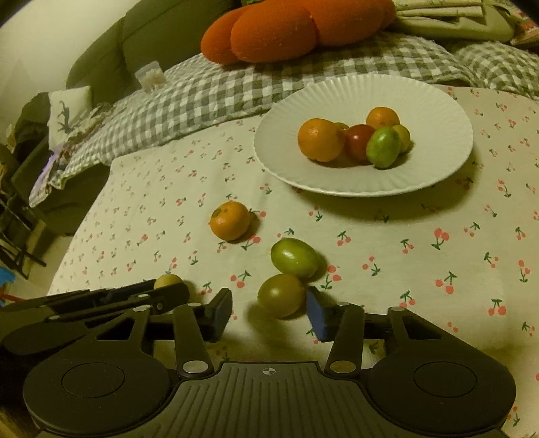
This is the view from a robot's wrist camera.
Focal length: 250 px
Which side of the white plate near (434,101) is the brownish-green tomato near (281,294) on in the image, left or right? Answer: Left.
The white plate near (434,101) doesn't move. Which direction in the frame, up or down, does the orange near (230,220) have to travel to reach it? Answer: Up.
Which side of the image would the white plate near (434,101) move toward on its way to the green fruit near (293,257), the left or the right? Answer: Left.
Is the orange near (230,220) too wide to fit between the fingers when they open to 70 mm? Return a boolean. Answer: False
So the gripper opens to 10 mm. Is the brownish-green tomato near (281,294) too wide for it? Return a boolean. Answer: True
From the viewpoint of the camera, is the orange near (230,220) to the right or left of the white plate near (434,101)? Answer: Left.
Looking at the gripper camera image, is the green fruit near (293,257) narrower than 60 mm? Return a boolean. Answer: True
